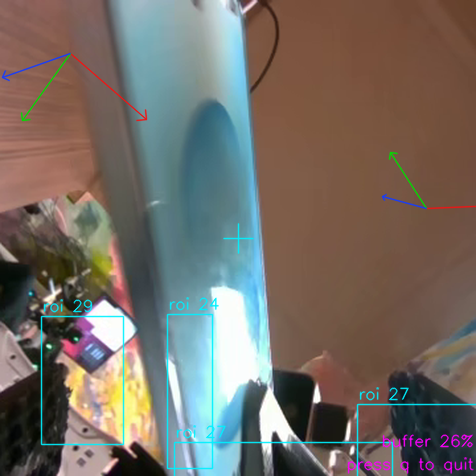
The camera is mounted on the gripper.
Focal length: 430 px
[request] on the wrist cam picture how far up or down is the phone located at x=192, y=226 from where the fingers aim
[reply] The vertical component of the phone located at x=192, y=226's offset from the gripper axis, in the wrist image, is 35mm up.
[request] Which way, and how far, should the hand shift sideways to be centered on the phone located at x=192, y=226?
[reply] The lateral offset of the phone located at x=192, y=226 from the gripper fingertips is 9mm to the left.
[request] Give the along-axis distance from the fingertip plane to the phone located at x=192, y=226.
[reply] Projected onto the approach axis, the distance from the fingertips to the phone located at x=192, y=226 comes to 12mm.
